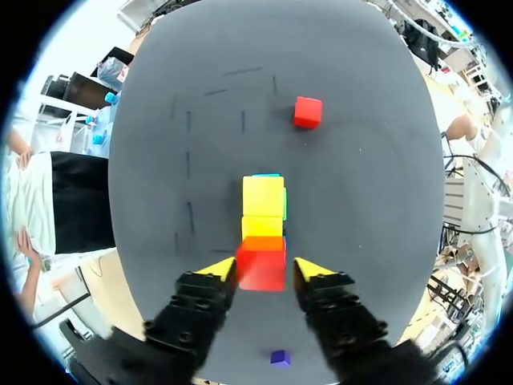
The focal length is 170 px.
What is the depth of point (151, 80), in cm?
21.8
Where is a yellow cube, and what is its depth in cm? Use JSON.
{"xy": [262, 192], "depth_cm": 12.5}
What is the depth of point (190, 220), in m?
0.226
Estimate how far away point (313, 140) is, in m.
0.205
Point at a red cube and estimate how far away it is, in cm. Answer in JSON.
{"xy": [309, 108], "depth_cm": 17.4}
